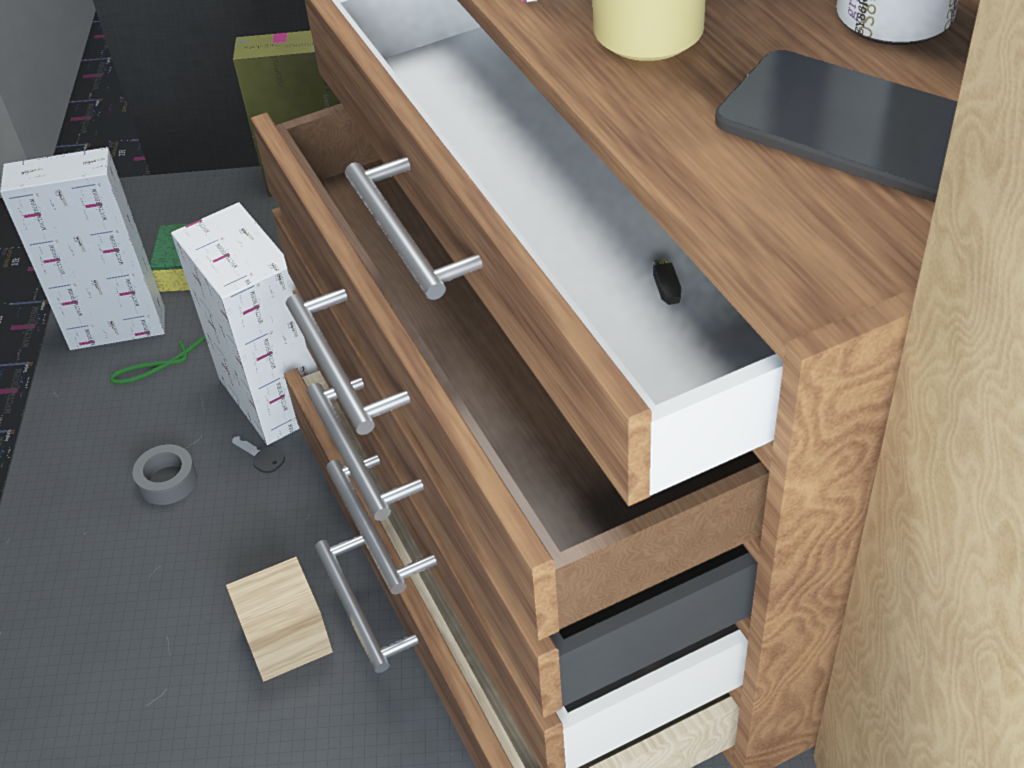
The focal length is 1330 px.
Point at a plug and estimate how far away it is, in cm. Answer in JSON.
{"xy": [667, 281], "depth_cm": 73.1}
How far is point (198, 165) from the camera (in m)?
1.680
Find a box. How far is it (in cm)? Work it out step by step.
Location: (246, 314)
Opposite edges: (217, 212), (290, 432)
Size in pixels = √((290 - 217)² + (432 - 212)²) = 232 px
Real size ≈ 19.5 cm
Depth = focal length × real size / size in pixels = 1330 × 19.5 / 232 = 111.8 cm
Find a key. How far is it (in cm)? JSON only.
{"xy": [262, 456], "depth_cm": 111.4}
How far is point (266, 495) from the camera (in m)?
1.090
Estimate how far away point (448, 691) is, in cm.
88.4
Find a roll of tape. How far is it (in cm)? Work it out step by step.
Location: (171, 486)
Opposite edges: (137, 485), (192, 463)
Size in pixels = √((192 - 137)² + (485 - 463)²) = 59 px
Real size ≈ 4.7 cm
Depth = focal length × real size / size in pixels = 1330 × 4.7 / 59 = 105.9 cm
